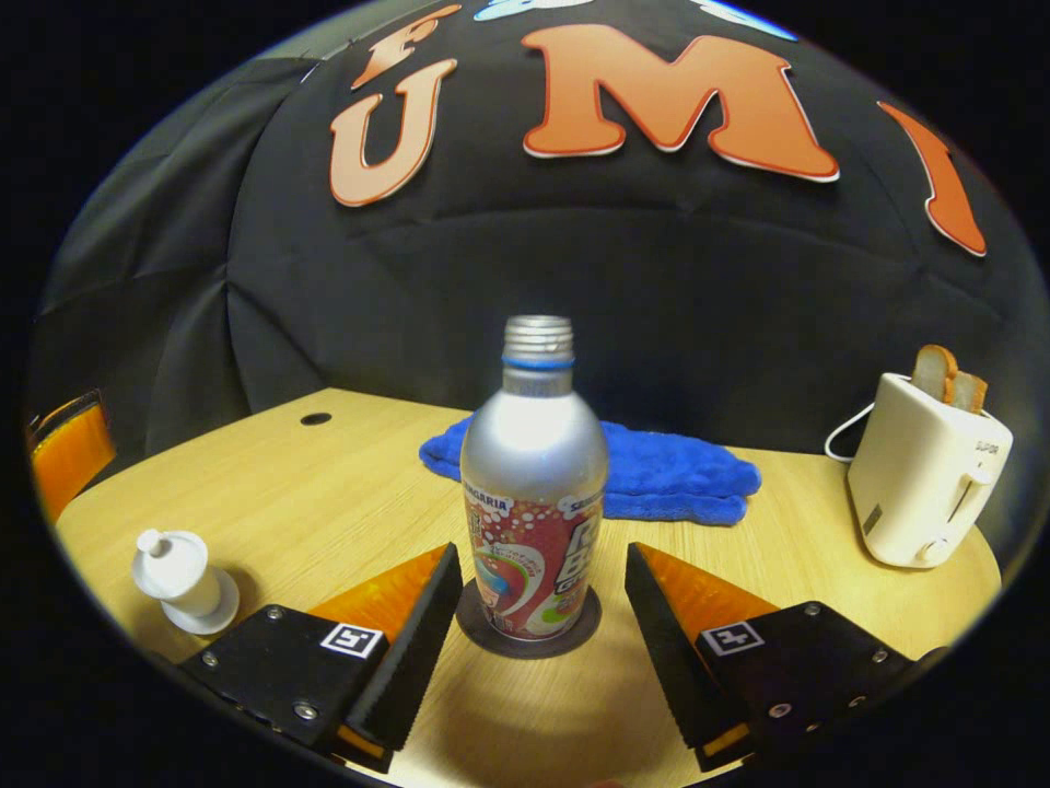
**Question:** Is the breadth of the bottle smaller than 11 centimeters?
**Answer:** Yes

**Question:** Where along the depth axis is the dark round coaster near (x=528, y=649), counting from the camera?
**Answer:** 15.7 centimeters

**Question:** Out of the blue towel and the bottle, which one is the farther away?
**Answer:** The blue towel

